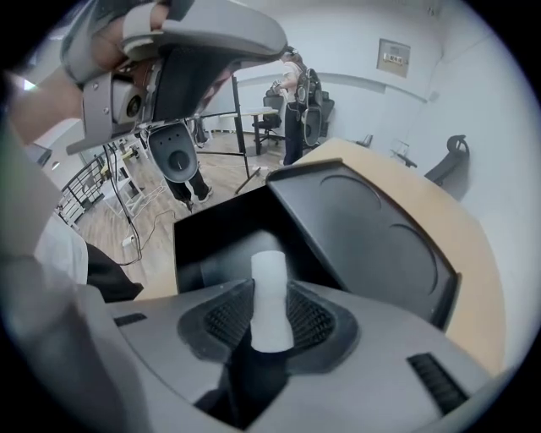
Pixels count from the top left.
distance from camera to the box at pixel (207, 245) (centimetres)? 20.8
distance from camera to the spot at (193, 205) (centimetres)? 143.5
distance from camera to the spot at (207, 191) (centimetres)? 144.3
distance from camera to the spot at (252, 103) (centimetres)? 258.7
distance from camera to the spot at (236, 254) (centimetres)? 21.0
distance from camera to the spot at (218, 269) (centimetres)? 19.3
